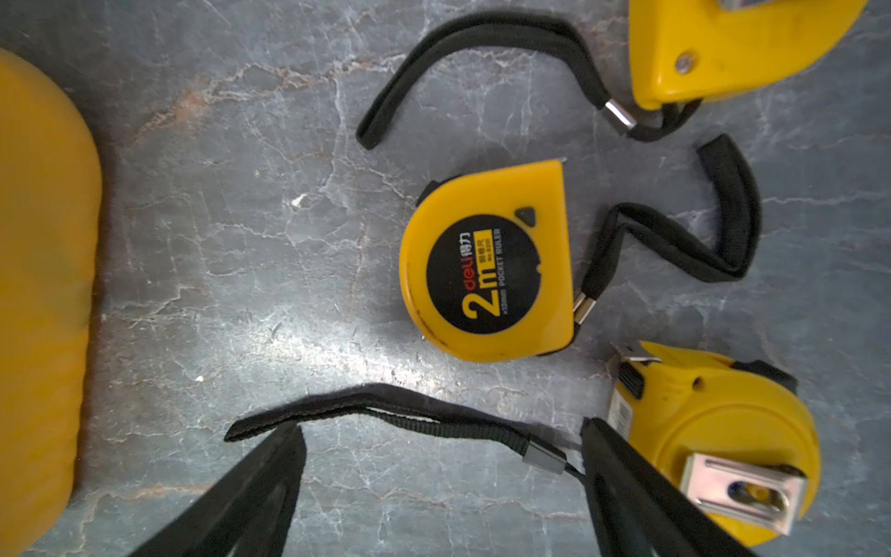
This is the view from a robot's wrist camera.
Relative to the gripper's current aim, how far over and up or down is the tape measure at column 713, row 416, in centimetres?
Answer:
Right: 8.5 centimetres, up: 0.7 centimetres.
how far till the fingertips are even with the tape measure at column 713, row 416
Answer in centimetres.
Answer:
Approximately 0.6 centimetres.
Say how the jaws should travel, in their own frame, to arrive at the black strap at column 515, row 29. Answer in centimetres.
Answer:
Right: 2.5 centimetres, up: 10.9 centimetres, forward: 6.7 centimetres.
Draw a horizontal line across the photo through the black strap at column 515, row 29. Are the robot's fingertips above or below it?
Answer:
Below.
